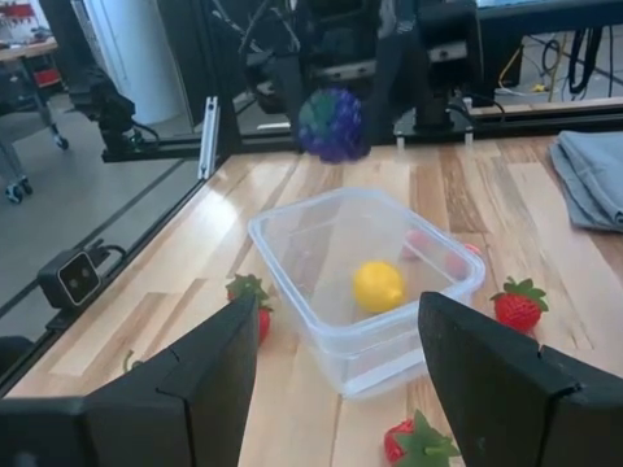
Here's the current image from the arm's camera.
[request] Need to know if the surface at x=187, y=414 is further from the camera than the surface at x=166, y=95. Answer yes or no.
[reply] no
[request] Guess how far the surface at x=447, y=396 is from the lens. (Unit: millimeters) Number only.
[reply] 91
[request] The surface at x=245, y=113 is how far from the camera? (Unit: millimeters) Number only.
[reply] 784
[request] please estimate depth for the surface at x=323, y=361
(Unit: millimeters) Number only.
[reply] 282
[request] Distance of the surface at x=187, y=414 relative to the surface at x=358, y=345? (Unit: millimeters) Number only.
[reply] 193
